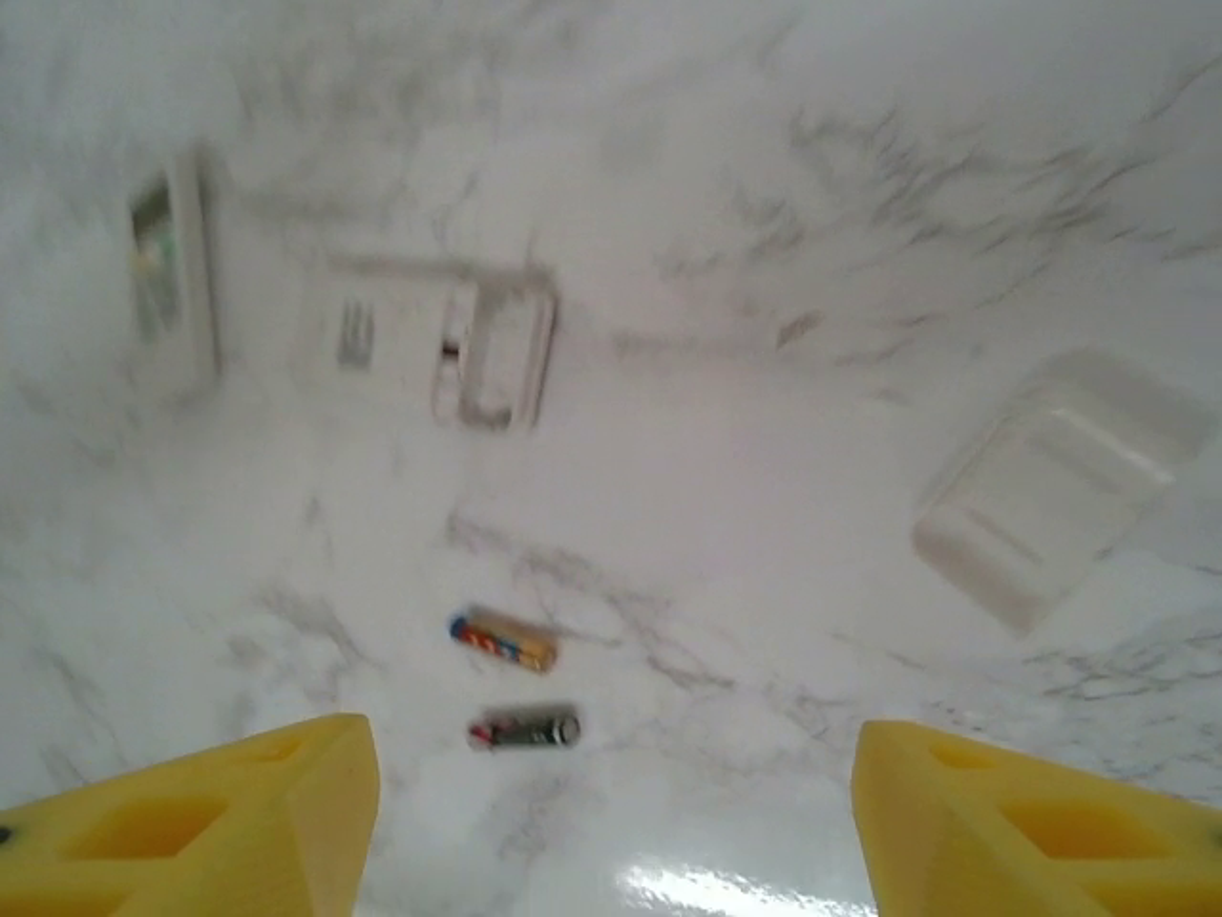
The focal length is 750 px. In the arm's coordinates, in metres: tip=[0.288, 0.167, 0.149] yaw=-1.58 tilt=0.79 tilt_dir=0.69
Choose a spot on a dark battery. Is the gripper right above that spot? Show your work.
Dark battery: pixel (526, 728)
Where the gripper would land: (883, 658)
Gap right in the picture ~ -0.115 m
Gap up in the picture ~ -0.029 m
Picture right, in the arm's axes = (cos(yaw), sin(yaw)) = (cos(-1.58), sin(-1.58)) = (-0.009, -1.000)
Picture up, in the arm's axes = (-sin(yaw), cos(yaw)) = (1.000, -0.009)
Move = gap right * picture right + gap up * picture up = -0.115 * (-0.009, -1.000) + (-0.029) * (1.000, -0.009) = (-0.028, 0.115) m
Target = tip + move = (0.288, 0.167) + (-0.028, 0.115) = (0.260, 0.282) m
Length of the move = sqrt((-0.028)**2 + 0.115**2) = 0.118 m
Lined up (within 0.02 m)? 0.118 >= 0.02, so no
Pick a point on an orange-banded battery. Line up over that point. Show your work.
Orange-banded battery: pixel (503, 640)
Where the gripper would land: (883, 658)
Gap right in the picture ~ -0.123 m
Gap up in the picture ~ 0.000 m
Picture right, in the arm's axes = (cos(yaw), sin(yaw)) = (cos(-1.58), sin(-1.58)) = (-0.009, -1.000)
Picture up, in the arm's axes = (-sin(yaw), cos(yaw)) = (1.000, -0.009)
Move = gap right * picture right + gap up * picture up = -0.123 * (-0.009, -1.000) + 0.000 * (1.000, -0.009) = (0.001, 0.123) m
Target = tip + move = (0.288, 0.167) + (0.001, 0.123) = (0.289, 0.290) m
Length of the move = sqrt(0.001**2 + 0.123**2) = 0.123 m
Lined up already (within 0.02 m)? 0.123 >= 0.02, so no
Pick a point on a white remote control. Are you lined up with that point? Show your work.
White remote control: pixel (449, 354)
Where the gripper would land: (883, 658)
Gap right in the picture ~ -0.138 m
Gap up in the picture ~ 0.100 m
Picture right, in the arm's axes = (cos(yaw), sin(yaw)) = (cos(-1.58), sin(-1.58)) = (-0.009, -1.000)
Picture up, in the arm's axes = (-sin(yaw), cos(yaw)) = (1.000, -0.009)
Move = gap right * picture right + gap up * picture up = -0.138 * (-0.009, -1.000) + 0.100 * (1.000, -0.009) = (0.101, 0.137) m
Target = tip + move = (0.288, 0.167) + (0.101, 0.137) = (0.389, 0.304) m
Length of the move = sqrt(0.101**2 + 0.137**2) = 0.170 m
Lined up (within 0.02 m)? 0.170 >= 0.02, so no
